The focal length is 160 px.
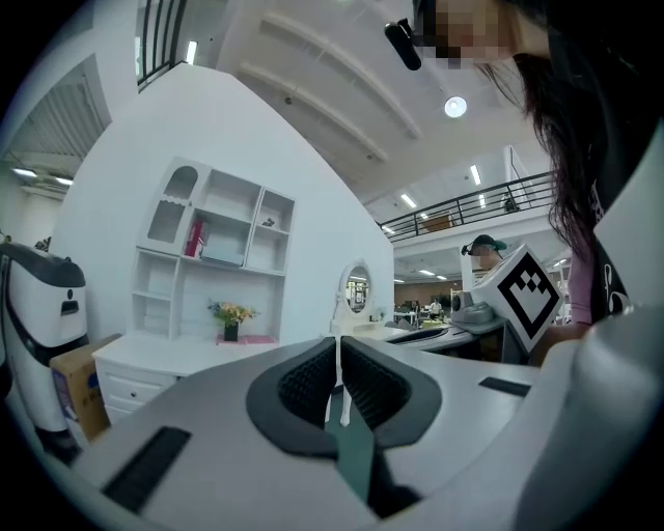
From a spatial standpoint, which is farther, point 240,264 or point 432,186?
point 432,186

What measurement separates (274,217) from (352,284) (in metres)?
1.149

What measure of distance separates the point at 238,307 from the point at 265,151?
1.496 metres

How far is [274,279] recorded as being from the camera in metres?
1.299

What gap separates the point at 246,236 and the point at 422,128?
6.583m

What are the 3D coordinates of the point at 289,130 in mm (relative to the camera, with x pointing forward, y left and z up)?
(1565, 554, 1664)

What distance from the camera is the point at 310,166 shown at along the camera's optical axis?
170.1 centimetres

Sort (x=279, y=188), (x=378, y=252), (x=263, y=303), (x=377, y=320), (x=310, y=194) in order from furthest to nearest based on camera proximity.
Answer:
(x=378, y=252)
(x=377, y=320)
(x=310, y=194)
(x=279, y=188)
(x=263, y=303)

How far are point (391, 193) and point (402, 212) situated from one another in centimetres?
138.2

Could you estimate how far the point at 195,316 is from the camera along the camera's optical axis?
2.840 ft

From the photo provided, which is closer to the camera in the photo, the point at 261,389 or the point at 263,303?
the point at 261,389

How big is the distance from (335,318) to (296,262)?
0.731m

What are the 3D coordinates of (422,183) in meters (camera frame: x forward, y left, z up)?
(5.008, -3.277, 2.996)

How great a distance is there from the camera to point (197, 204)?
79.3cm

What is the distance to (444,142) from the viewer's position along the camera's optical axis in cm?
390.3

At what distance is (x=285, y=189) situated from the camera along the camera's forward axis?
1.444m

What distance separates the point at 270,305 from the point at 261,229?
0.624 meters

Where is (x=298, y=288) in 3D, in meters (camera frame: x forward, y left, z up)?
(1.414, 0.334, -0.235)

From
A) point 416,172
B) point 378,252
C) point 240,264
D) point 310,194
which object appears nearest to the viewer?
point 240,264

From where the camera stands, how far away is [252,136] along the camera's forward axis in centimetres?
124.3

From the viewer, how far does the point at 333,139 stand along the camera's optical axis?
456.2 centimetres

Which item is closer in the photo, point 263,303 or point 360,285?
point 263,303

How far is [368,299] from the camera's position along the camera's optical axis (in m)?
1.980
